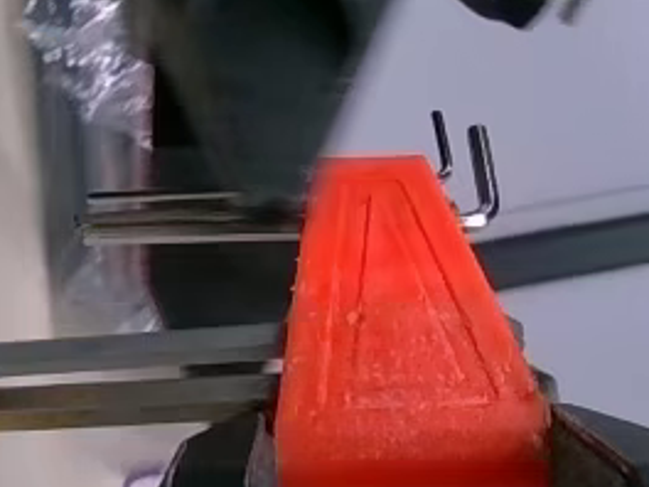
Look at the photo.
### Is the distance from the camera to the surface at column 355, row 306 greater than the distance to the surface at column 50, row 252? (Y/N)
N.

### Is the distance from the camera to the surface at column 340, row 20 greater than the distance to the surface at column 630, row 202? (Y/N)
N.

### Is the distance from the camera to the surface at column 633, row 266 greater than the distance to the surface at column 306, row 372? (Y/N)
Y.

### How far from the camera would you say the surface at column 328, row 264 is? Reply in plain English.
The depth is 11.7 centimetres.

### How far apart are the surface at column 633, row 266 and the surface at column 630, row 202 in real space, point to point? Reply in plain English.
approx 6.2 centimetres

### I need the actual distance from the surface at column 328, row 264 to the surface at column 340, row 20, not the on-screen one. Reply in plain English.
That's roughly 3.2 centimetres.

